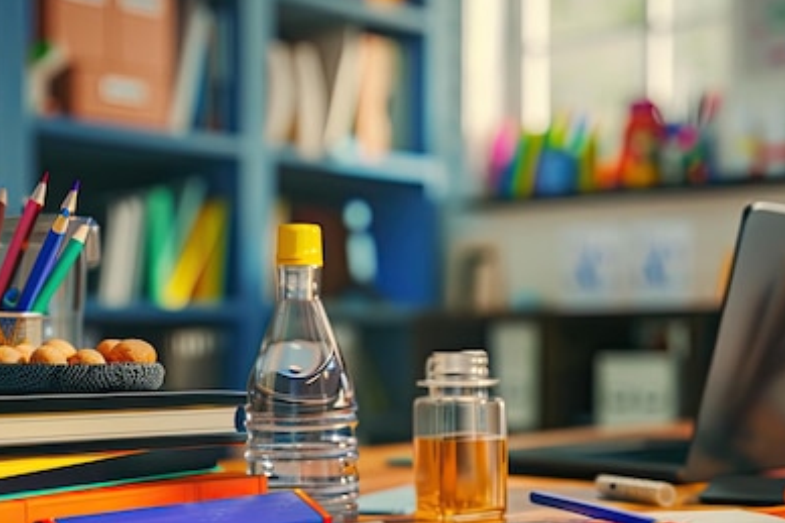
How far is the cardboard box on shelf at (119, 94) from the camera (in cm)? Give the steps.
Edge pixels: (67, 86), (170, 100)
True span parallel to the image plane ≈ 25.4 cm
Span in the image = √((170 − 67)² + (100 − 86)²) = 104 px
Focal length ≈ 1400 px
Depth = focal length × true span ÷ span in the image = 1400 × 25.4 ÷ 104 = 341.9 cm
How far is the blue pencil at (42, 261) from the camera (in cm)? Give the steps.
Edge pixels: (66, 212), (22, 311)
True span parallel to the image plane ≈ 7.7 cm
Span in the image = √((66 − 22)² + (311 − 212)²) = 108 px
Depth = focal length × true span ÷ span in the image = 1400 × 7.7 ÷ 108 = 99.8 cm
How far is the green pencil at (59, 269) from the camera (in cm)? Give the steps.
Edge pixels: (87, 222), (34, 312)
True span parallel to the image plane ≈ 7.6 cm
Span in the image = √((87 − 34)² + (312 − 222)²) = 104 px
Depth = focal length × true span ÷ span in the image = 1400 × 7.6 ÷ 104 = 102.3 cm
